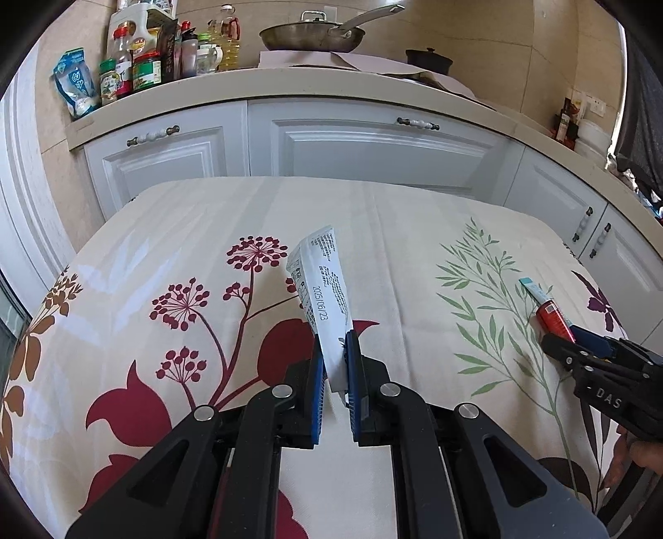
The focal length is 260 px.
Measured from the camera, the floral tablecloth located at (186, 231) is 24.2 cm away.
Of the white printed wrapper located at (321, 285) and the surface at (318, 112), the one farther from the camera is the surface at (318, 112).
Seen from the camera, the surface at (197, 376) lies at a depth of 13.5 cm.
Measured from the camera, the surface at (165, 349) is 14.3 cm away.
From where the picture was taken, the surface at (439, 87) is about 48.4 cm away.
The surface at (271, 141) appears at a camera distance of 46.5 cm.
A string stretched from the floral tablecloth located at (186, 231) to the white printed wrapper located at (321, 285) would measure 21.0 cm.
